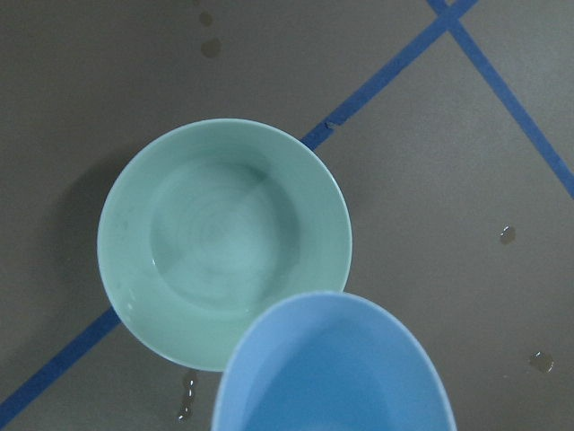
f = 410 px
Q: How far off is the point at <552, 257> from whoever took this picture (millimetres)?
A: The camera is 273 millimetres from the point at <552, 257>.
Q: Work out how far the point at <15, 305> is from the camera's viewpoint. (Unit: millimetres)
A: I'd say 209 millimetres.
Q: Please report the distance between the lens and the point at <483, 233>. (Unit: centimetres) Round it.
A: 26 centimetres from the camera.
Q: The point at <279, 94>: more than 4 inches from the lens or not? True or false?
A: True.
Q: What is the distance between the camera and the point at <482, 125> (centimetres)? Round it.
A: Approximately 25 centimetres.
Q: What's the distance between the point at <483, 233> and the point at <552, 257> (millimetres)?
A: approx 56 millimetres
